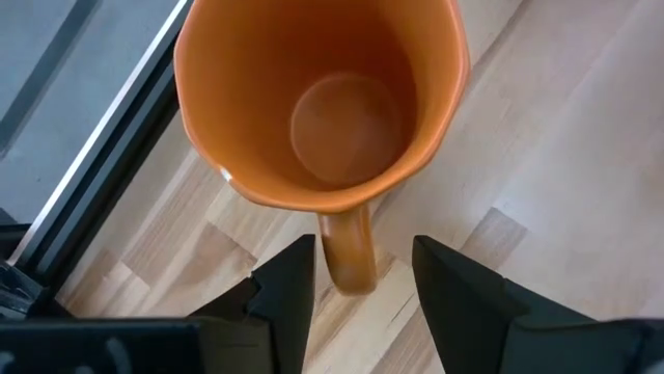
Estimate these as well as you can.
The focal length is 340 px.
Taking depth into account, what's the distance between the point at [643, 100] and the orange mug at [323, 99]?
~18.2 centimeters
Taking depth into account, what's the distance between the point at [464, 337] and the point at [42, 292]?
~24.8 centimeters
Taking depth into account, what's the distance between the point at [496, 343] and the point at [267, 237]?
~16.8 centimeters
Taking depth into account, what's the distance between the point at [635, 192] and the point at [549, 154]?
~4.8 centimeters
